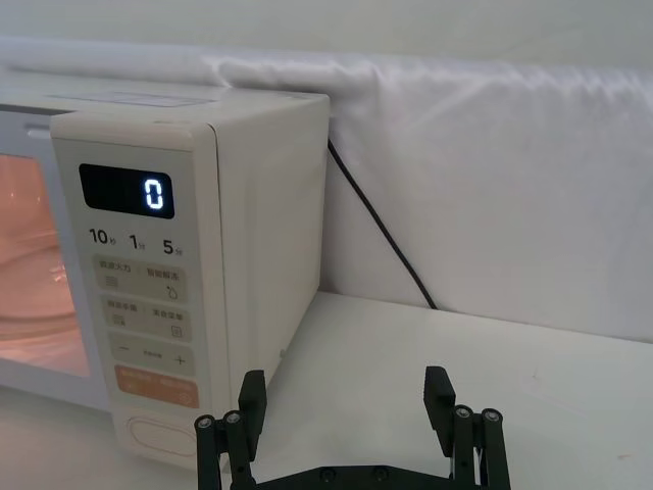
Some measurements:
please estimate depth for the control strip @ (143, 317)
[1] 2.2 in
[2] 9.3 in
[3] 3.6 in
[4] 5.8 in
[2]
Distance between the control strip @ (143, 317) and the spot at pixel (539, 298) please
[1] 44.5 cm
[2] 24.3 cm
[1]
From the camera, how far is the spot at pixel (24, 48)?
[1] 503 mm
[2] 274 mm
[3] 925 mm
[1]
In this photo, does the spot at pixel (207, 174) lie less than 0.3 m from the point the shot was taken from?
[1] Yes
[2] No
[1]
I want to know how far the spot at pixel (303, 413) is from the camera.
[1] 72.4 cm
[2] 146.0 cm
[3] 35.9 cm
[3]
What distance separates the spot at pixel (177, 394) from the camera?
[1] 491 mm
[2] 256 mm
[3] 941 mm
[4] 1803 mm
[2]
